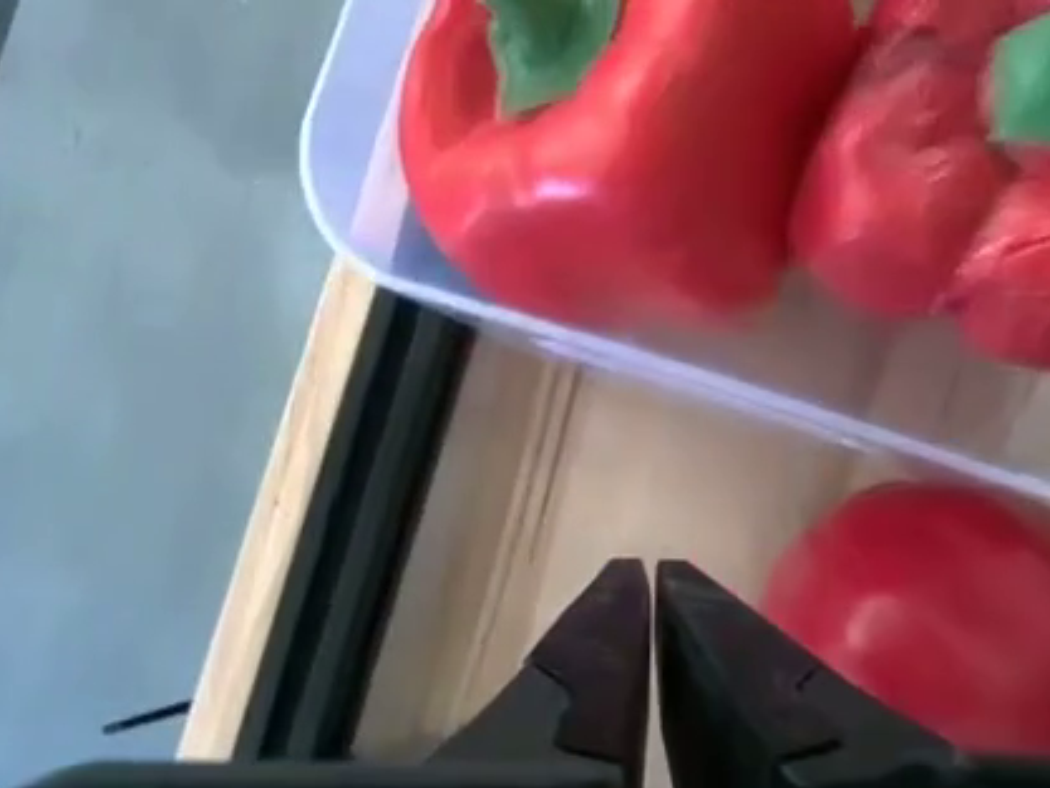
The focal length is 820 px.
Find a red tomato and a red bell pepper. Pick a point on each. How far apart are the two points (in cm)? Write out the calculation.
Red tomato: pixel (948, 592), depth: about 12.3 cm
Red bell pepper: pixel (613, 117), depth: about 11.1 cm
Offset across the image: about 8.4 cm
Depth offset = 12.3 - 11.1 = 1.2 cm
Total distance = sqrt(offset across the image^2 + depth offset^2) = sqrt(8.4^2 + 1.2^2) = 8.5 cm
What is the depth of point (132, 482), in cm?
121.9
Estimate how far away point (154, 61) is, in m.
1.29
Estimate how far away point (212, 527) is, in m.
1.19
